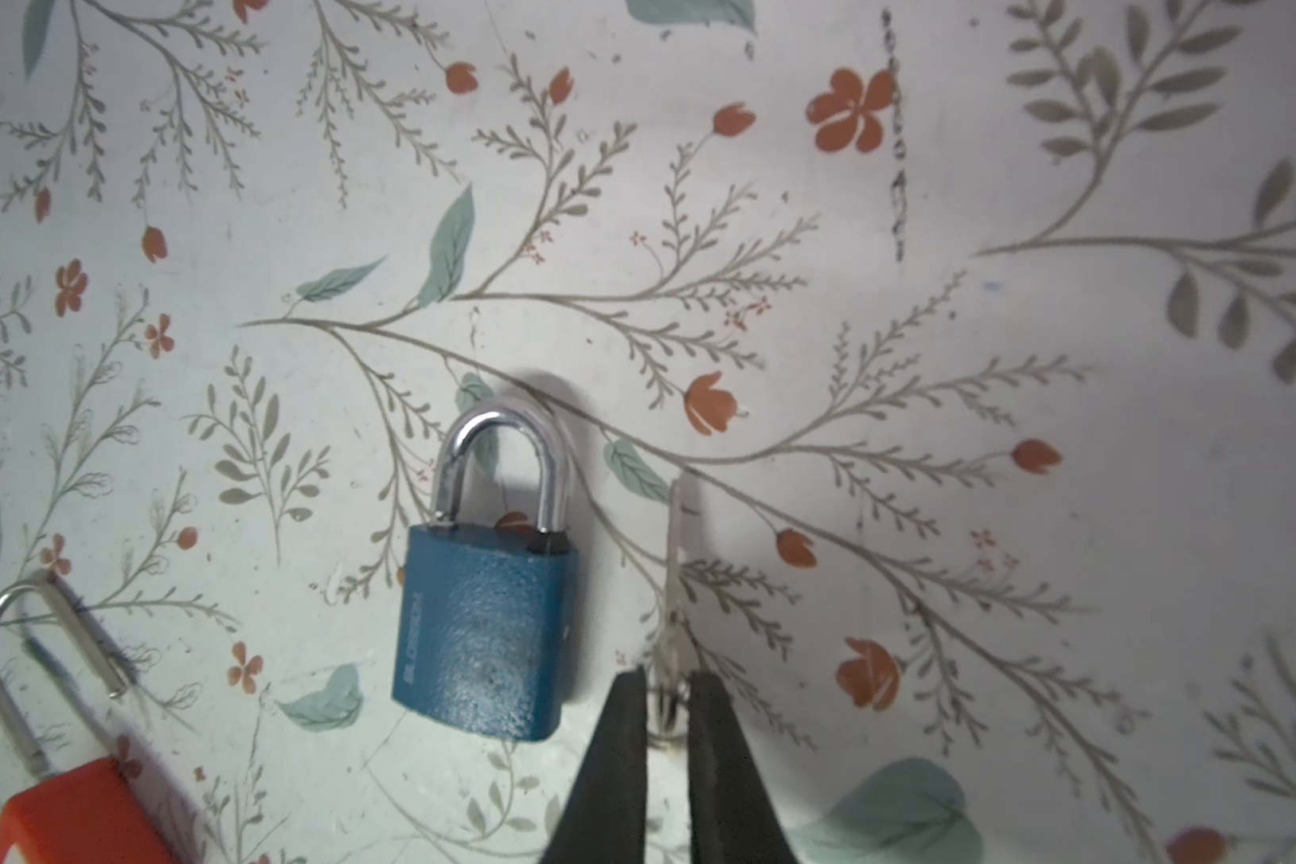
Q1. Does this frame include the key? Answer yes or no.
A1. yes

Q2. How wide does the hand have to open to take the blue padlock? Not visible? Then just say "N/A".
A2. 1.5 in

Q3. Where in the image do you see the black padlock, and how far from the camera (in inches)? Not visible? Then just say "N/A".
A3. N/A

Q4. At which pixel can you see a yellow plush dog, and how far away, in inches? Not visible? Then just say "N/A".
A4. N/A

